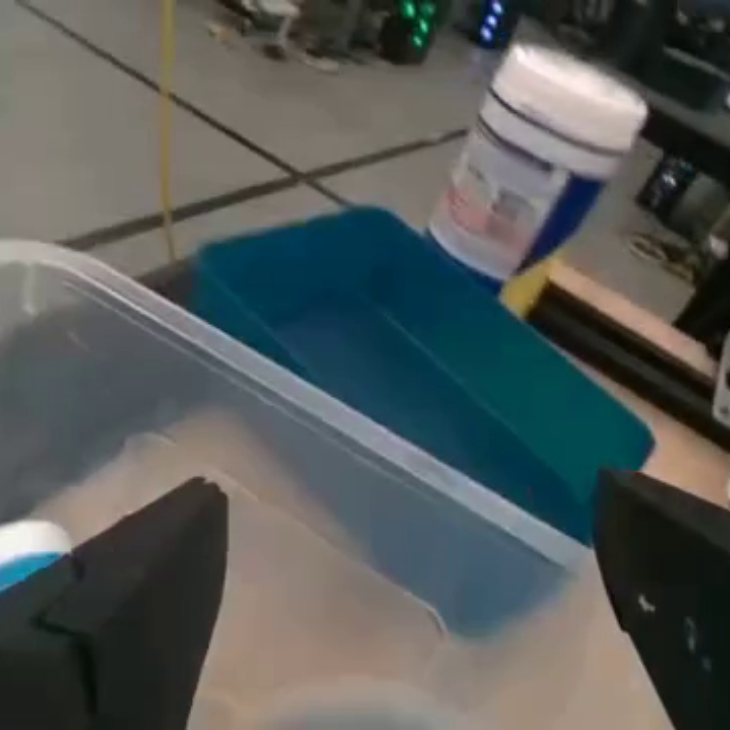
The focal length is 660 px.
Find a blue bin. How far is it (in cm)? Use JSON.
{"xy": [335, 293], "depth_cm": 49.9}
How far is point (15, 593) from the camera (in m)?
0.07
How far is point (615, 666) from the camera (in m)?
0.35
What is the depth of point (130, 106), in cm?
272.3
